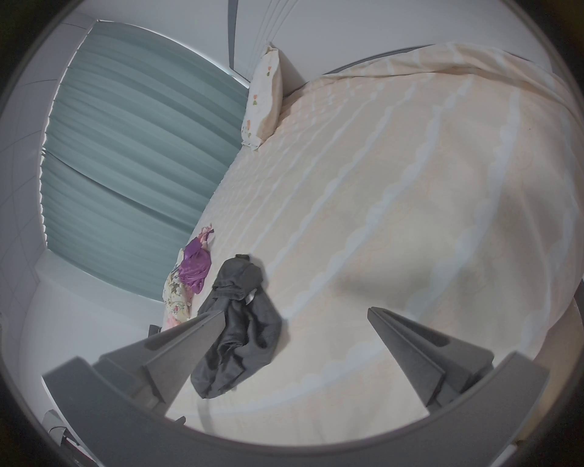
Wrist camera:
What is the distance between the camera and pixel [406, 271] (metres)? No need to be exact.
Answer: 0.10
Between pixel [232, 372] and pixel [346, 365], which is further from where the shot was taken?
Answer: pixel [232, 372]
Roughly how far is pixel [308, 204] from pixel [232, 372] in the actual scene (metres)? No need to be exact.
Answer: 0.26
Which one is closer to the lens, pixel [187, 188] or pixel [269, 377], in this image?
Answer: pixel [269, 377]
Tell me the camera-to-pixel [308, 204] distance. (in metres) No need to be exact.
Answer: 0.22
